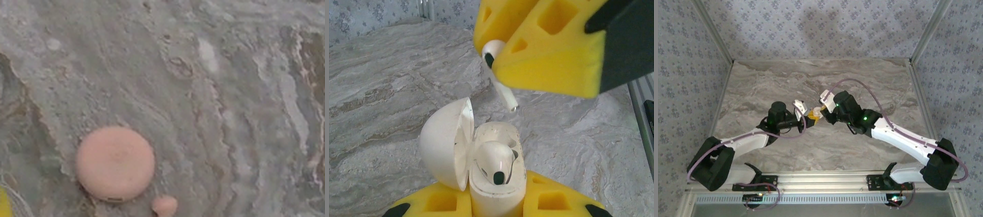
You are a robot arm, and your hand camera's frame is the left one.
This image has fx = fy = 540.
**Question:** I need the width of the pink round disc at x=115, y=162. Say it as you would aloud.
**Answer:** Five centimetres.

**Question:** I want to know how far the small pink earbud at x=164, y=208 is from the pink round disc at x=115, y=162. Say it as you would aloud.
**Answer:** Four centimetres.

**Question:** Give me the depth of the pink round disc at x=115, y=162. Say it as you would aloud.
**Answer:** Thirty-two centimetres.

